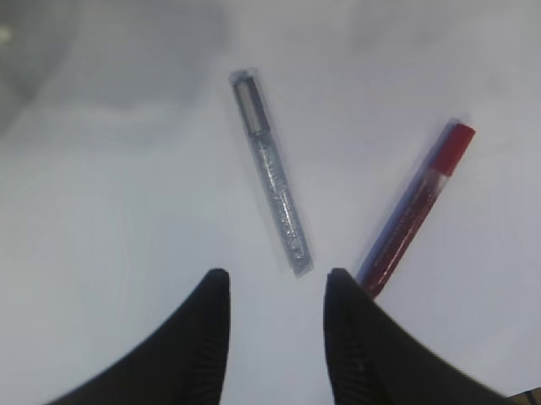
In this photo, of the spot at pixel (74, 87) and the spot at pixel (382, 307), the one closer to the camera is the spot at pixel (74, 87).
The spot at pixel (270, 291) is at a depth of 28 cm.
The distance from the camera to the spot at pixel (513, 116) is 27 cm.
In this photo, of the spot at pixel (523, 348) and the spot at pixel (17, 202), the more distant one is the spot at pixel (523, 348).
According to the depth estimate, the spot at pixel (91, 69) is 23 cm from the camera.
